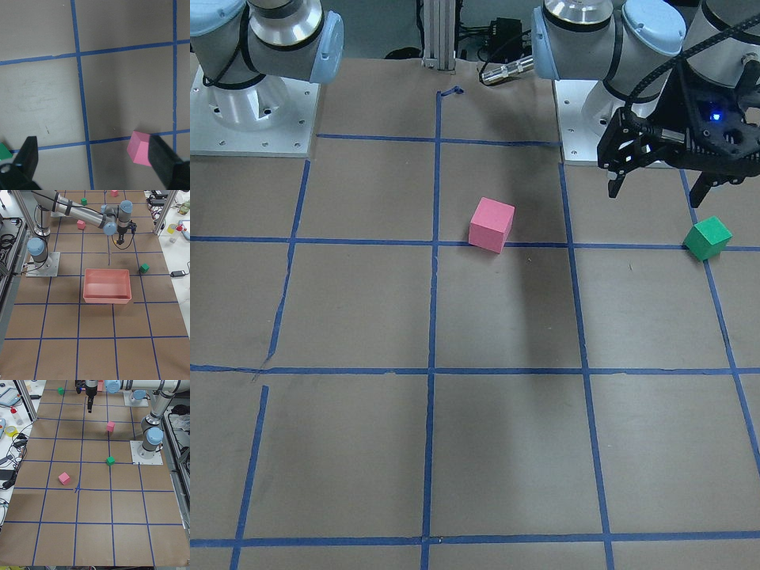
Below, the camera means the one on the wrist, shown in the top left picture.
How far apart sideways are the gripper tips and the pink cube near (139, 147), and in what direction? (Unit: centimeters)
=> Right: 12.6cm
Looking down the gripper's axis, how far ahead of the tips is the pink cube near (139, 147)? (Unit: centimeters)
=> 26.4cm
